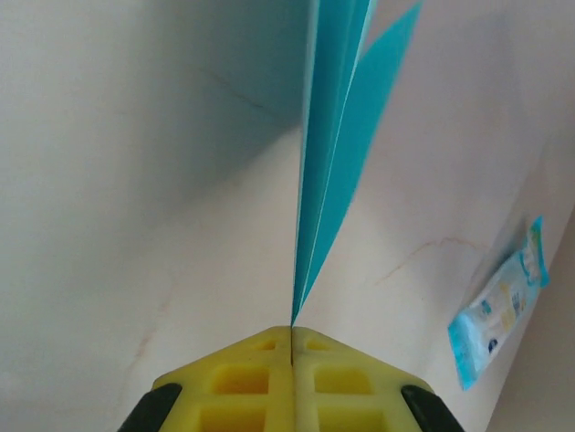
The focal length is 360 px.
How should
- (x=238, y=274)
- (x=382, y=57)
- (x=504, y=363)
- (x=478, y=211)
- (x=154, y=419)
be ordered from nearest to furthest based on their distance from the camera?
(x=154, y=419) → (x=238, y=274) → (x=382, y=57) → (x=478, y=211) → (x=504, y=363)

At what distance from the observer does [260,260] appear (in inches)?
6.57

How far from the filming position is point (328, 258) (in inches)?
7.73

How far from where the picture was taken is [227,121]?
14.6 cm

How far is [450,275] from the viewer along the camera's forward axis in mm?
294

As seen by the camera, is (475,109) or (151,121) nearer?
(151,121)

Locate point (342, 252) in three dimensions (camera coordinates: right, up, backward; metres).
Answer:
(0.031, -0.021, -0.203)

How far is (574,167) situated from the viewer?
0.48m

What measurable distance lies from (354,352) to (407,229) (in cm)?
18.0

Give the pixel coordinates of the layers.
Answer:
(334,134)

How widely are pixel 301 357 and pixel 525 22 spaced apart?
1.232ft

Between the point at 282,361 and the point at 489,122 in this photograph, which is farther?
the point at 489,122

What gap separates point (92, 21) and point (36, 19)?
15 millimetres

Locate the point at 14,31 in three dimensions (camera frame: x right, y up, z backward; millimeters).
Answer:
(-77, 52, -100)

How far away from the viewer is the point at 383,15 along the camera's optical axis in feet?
0.65

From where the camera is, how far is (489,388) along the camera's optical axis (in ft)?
1.30

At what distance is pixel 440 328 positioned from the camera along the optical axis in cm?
29.7
